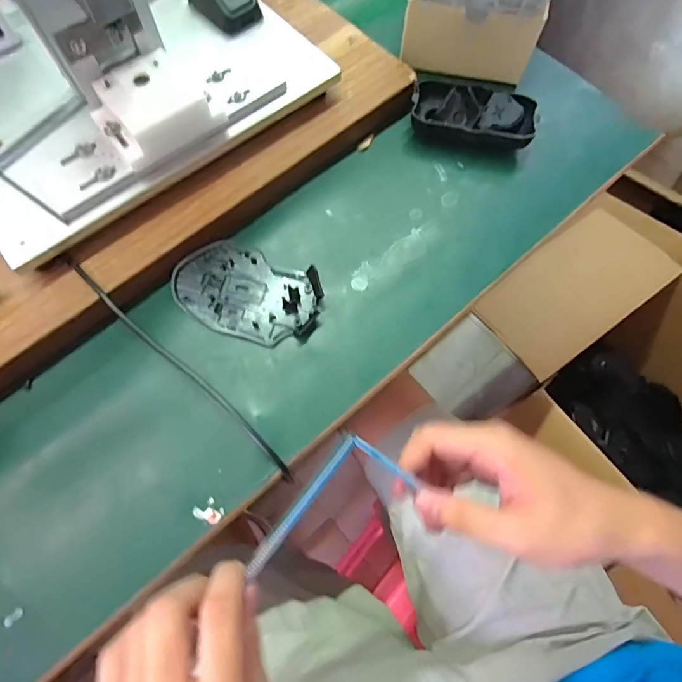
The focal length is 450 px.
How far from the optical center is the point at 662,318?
885 millimetres

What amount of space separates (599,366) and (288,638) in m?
0.920

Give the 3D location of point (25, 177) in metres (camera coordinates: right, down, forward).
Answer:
(-0.239, -0.124, 0.339)

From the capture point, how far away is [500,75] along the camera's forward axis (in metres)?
0.437

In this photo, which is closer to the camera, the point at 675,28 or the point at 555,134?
the point at 555,134

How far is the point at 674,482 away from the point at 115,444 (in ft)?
3.842

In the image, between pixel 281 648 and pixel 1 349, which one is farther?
pixel 281 648

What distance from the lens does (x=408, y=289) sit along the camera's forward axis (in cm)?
37.2

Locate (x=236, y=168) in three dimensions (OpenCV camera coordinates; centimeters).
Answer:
(-9.0, -14.8, 38.4)

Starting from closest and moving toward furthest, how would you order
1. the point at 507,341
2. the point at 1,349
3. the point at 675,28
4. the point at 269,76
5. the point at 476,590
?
the point at 1,349 < the point at 269,76 < the point at 476,590 < the point at 507,341 < the point at 675,28

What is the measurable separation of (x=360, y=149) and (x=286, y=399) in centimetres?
24.1

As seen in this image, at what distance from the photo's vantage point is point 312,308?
357mm

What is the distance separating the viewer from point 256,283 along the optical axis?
36.3cm

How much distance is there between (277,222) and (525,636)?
0.422 m

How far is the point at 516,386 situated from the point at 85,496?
3.248ft

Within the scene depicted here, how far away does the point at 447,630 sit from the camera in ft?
1.453

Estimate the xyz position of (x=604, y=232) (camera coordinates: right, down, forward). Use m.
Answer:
(0.474, -0.195, 0.803)

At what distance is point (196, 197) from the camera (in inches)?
14.72

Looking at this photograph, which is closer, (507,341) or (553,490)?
(553,490)

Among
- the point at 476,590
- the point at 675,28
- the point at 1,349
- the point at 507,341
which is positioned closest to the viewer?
the point at 1,349

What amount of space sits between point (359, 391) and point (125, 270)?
20.2cm

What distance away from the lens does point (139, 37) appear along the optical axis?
328 millimetres

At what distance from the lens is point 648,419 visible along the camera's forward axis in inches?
40.36
